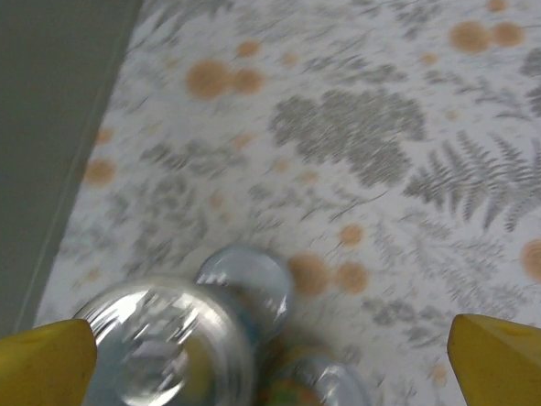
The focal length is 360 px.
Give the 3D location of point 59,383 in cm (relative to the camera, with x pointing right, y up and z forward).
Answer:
(-4.7, -4.0, 7.8)

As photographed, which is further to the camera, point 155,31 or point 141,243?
point 155,31

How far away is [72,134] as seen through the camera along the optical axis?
31.7 cm

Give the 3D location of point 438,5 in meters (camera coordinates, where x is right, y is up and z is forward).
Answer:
(0.184, 0.217, 0.387)

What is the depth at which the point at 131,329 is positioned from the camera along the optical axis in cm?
14.8

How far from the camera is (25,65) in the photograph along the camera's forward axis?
24.8 cm

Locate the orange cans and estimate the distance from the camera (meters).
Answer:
[245, 277], 0.265 meters

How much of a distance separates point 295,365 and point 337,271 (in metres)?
0.098

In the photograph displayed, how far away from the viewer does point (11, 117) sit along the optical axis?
0.246 metres

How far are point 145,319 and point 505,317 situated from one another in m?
0.311

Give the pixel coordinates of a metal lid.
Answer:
(164, 363)

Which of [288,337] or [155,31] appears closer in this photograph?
[288,337]

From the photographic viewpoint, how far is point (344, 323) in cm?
31.4

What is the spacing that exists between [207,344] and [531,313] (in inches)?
12.09

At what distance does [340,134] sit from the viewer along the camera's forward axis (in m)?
0.354

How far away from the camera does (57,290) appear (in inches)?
12.67

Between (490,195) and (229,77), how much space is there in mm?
282

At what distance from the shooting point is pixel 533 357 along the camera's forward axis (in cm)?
6.8

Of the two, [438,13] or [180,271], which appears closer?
[180,271]
